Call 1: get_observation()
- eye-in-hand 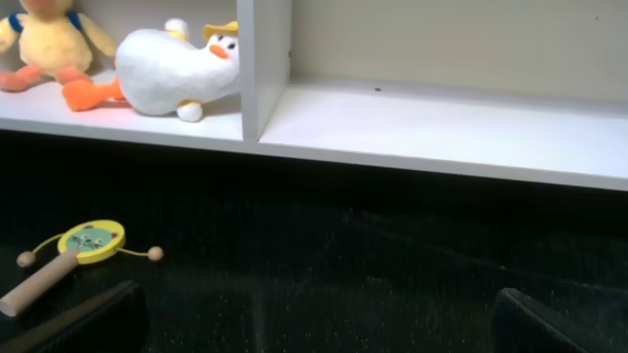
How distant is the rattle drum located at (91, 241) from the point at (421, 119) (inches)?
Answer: About 12.9 inches, straight-line.
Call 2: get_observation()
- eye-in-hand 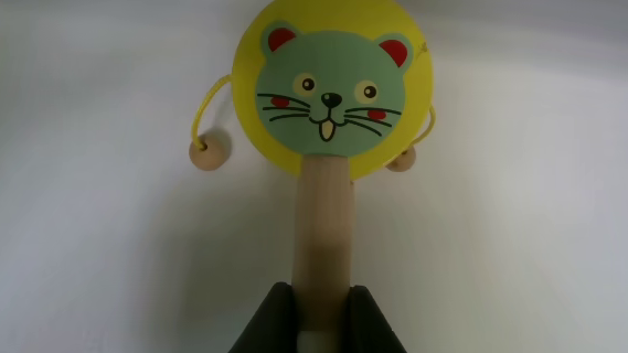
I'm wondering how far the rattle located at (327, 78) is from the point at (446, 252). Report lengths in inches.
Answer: About 3.3 inches apart.
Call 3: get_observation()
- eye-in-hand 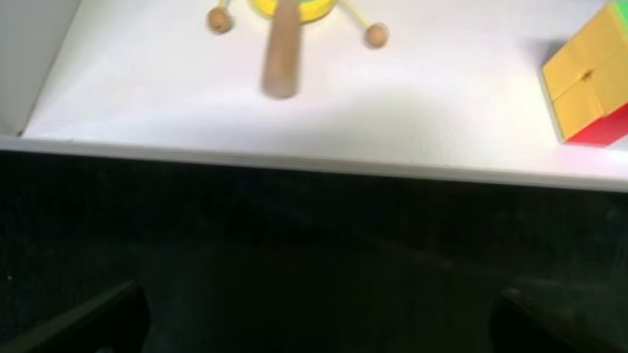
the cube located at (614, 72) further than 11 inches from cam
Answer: No.
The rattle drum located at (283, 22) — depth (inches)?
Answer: Depth: 7.4 inches.
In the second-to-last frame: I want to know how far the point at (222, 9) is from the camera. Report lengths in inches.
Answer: 5.6 inches or so.
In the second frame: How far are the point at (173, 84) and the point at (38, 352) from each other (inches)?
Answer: Best guess: 3.7 inches.
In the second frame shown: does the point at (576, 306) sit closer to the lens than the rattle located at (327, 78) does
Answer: No.
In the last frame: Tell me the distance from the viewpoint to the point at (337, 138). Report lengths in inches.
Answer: Depth: 6.9 inches.
